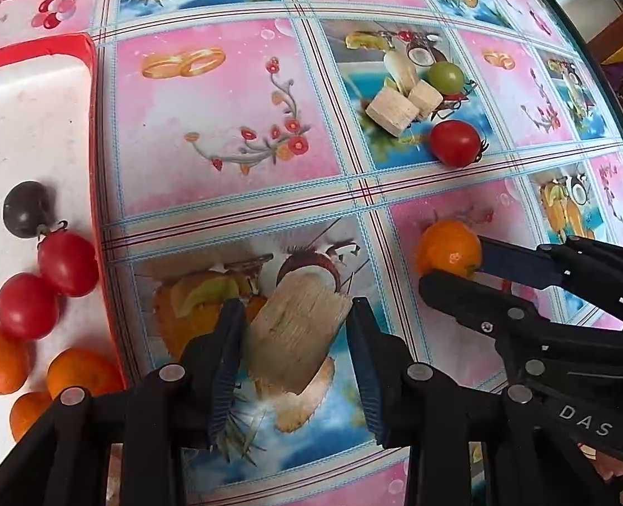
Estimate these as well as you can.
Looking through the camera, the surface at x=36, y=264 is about 133 mm away.
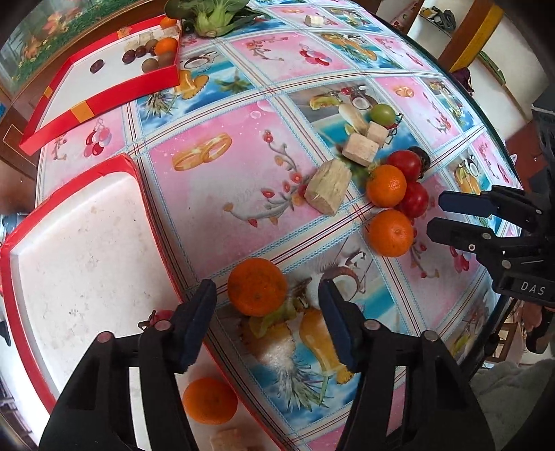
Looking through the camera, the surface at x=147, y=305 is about 129 mm away.
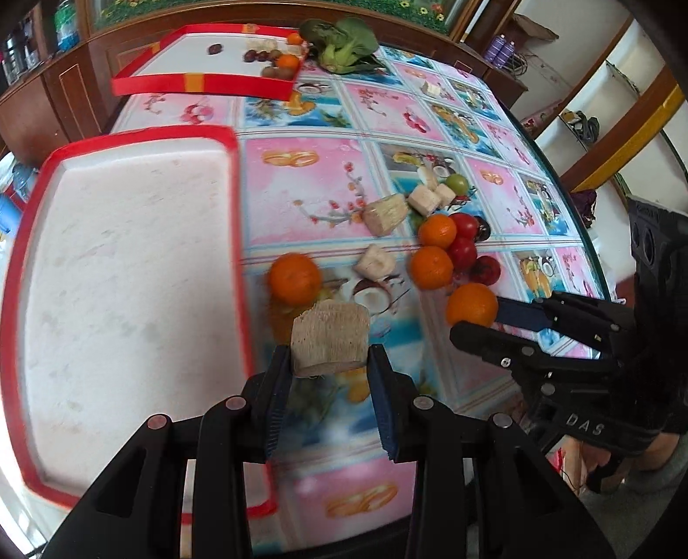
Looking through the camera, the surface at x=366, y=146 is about 274 mm away.
